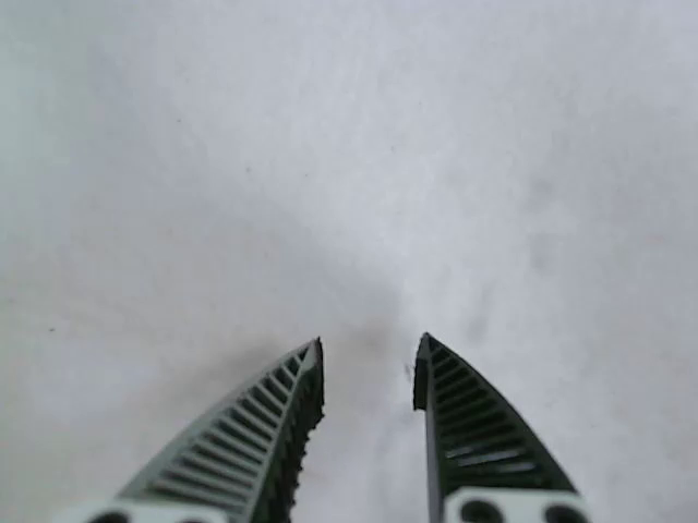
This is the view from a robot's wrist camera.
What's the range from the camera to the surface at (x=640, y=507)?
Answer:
Approximately 6.9 in.
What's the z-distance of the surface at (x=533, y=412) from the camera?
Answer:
That's 6.8 in.
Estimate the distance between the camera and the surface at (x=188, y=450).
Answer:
It's about 3.5 in away.
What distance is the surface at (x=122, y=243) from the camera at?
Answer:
Maybe 6.6 in.
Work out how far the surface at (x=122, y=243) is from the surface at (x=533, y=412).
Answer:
Around 6.0 in.
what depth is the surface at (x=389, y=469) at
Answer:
6.8 in from the camera.
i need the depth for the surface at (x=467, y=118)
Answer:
Depth: 6.7 in.
